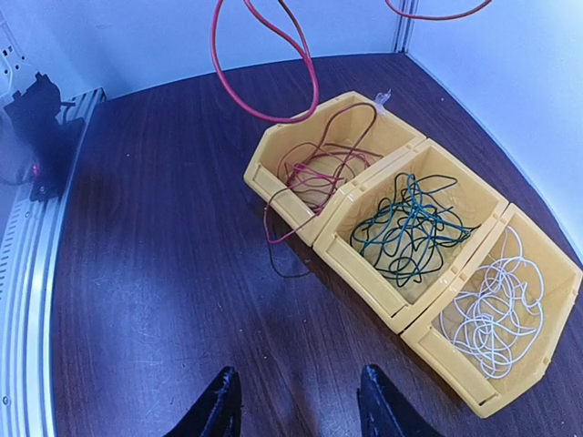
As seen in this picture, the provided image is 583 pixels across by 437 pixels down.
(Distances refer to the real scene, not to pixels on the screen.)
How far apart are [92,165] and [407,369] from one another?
509mm

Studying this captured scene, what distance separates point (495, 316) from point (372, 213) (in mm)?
180

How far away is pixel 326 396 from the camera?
24.5cm

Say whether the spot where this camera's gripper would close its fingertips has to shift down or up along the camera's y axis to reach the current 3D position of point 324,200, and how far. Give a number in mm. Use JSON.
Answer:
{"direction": "up", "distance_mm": 74}

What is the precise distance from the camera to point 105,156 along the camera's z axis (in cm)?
42.3

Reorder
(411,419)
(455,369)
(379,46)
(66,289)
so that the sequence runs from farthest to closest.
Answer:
(379,46) → (66,289) → (455,369) → (411,419)

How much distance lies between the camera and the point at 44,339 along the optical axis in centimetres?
25.5

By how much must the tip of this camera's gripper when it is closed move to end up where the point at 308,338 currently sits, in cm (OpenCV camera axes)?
(1.0, 6.0, 18.5)

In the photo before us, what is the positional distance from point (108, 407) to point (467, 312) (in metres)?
0.377

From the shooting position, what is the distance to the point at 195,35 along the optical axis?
53.0cm

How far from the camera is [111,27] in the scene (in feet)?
1.510

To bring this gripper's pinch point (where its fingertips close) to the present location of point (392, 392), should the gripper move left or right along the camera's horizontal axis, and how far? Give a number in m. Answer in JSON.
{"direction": "right", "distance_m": 0.024}

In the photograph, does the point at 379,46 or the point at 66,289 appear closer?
the point at 66,289

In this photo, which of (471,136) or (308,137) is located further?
(471,136)

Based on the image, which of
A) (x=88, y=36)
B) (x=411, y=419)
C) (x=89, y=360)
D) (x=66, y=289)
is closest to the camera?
(x=411, y=419)

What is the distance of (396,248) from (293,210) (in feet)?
0.388

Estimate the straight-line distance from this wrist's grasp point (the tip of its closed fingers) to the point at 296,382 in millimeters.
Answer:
187

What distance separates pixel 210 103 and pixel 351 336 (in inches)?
16.80

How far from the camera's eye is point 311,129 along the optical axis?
0.365 m

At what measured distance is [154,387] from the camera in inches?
9.54

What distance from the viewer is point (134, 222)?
0.352 m

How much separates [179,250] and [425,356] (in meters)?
0.275

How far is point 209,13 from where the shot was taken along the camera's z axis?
1.652 ft

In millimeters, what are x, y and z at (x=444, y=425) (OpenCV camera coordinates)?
(140, 197, 222)

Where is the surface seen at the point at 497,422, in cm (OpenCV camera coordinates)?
(20.2, 20.7, 21.5)

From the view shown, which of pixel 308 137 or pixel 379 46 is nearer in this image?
pixel 308 137

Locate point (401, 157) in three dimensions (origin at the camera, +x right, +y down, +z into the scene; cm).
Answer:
(11.1, -6.3, 30.9)
